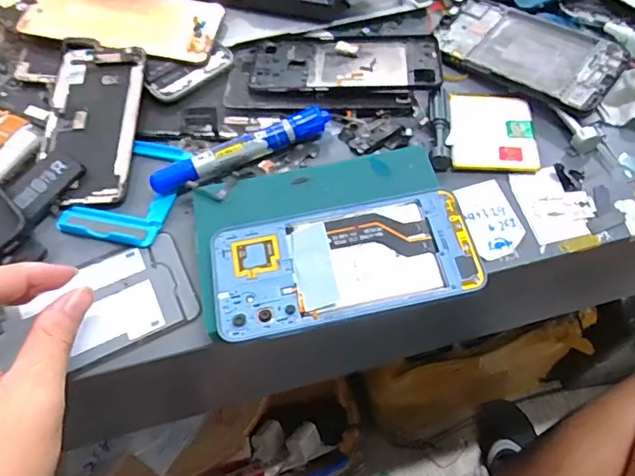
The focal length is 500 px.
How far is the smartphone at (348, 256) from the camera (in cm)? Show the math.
Edges: (213, 292), (472, 240)
True size across the view ≈ 16.1 cm
Size in pixels = √((472 − 213)² + (292 − 240)²) = 264 px
Depth = focal length × true size / size in pixels = 500 × 16.1 / 264 = 30.5 cm
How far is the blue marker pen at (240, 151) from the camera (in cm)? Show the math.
Edges: (151, 188), (330, 116)
True size across the view ≈ 14.1 cm
Size in pixels = √((330 − 151)² + (188 − 116)²) = 193 px
Depth = focal length × true size / size in pixels = 500 × 14.1 / 193 = 36.5 cm
